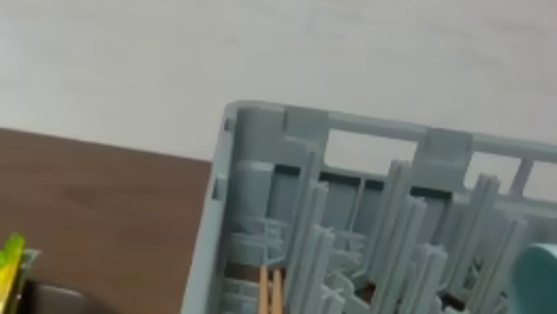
Compute the depth of point (120, 52) in camera coordinates. [meters] Format: JSON
=> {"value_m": 0.576}
Please tell me the depth of point (374, 291) as seen from the camera. [meters] Format: JSON
=> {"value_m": 0.442}
Of point (327, 1) and point (412, 203), is the latter farther from the camera? Format: JSON
=> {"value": false}
am i right that point (457, 142) is further from camera than point (144, 88)
Format: JSON
=> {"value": false}
how far away is point (148, 248) from the camera in this shot
[meters] Format: JSON
=> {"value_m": 0.461}
how far is it point (457, 142) to point (120, 52)
[meters] Format: JSON
=> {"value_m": 0.276}
If you measured straight from point (144, 88) to point (374, 291) with a ruler, what would you get, in meters? Format: JSON
=> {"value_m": 0.267}
